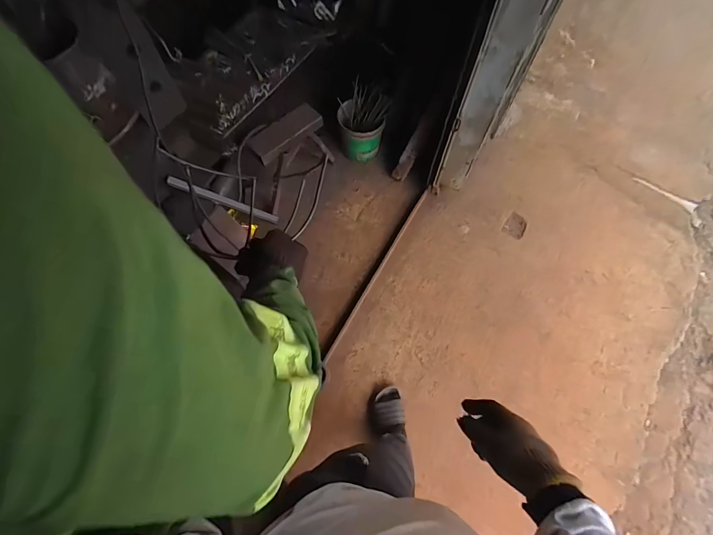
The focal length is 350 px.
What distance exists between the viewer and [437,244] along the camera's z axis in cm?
144.3

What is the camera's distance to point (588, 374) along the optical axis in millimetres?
1384

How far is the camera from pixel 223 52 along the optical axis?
1277 mm

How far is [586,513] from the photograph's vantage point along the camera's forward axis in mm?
358

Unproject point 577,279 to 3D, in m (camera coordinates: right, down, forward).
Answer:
(0.942, 0.051, 1.481)

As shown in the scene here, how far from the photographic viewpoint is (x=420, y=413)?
1.27 meters

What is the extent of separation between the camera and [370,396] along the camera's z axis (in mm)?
1207

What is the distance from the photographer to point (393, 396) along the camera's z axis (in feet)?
3.96

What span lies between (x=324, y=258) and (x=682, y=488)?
62.96 inches

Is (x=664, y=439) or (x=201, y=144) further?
(x=664, y=439)

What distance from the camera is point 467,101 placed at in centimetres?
105.8

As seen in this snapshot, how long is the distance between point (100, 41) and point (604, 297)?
1851 millimetres

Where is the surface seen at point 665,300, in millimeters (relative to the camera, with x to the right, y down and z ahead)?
(1335, 141, 1502)

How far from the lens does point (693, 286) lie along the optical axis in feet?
5.09

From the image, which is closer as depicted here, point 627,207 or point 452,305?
point 452,305

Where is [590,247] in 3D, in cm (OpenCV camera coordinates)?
(101.0, -8.6, 149.8)

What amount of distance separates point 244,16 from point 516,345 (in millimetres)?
1613

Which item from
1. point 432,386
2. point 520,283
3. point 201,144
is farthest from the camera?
point 520,283

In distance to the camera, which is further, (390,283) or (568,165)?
(568,165)

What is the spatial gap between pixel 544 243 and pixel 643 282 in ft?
1.51

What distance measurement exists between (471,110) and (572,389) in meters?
1.12

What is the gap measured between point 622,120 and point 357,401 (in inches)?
76.49

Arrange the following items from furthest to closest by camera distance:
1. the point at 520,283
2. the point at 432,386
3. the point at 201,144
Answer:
the point at 520,283 → the point at 432,386 → the point at 201,144
